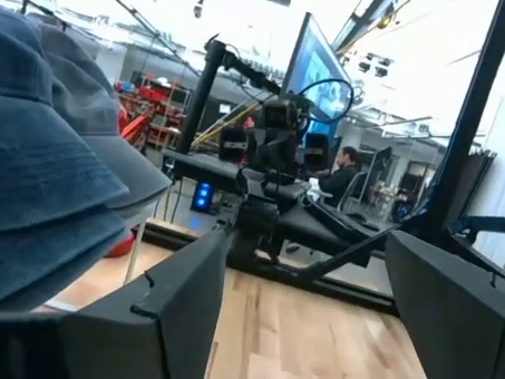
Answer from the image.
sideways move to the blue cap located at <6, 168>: Left 14.9 cm.
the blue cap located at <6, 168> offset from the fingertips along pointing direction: 7.8 cm.
